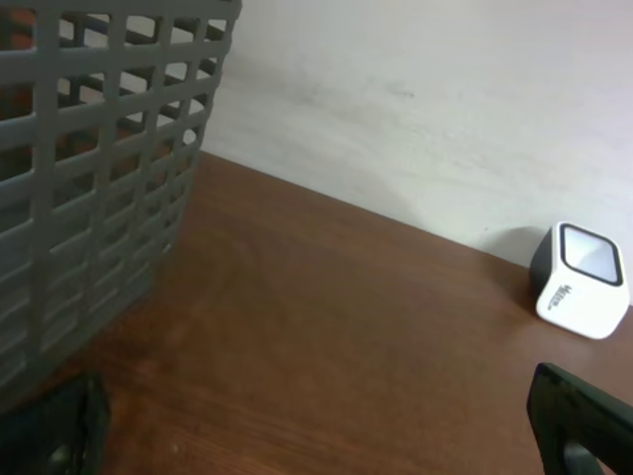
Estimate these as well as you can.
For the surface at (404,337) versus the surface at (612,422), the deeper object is the surface at (404,337).
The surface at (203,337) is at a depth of 33.7 centimeters.
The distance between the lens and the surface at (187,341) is 32.9 centimeters.
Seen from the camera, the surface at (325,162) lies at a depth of 62.8 centimeters.
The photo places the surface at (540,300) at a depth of 49.5 centimeters.
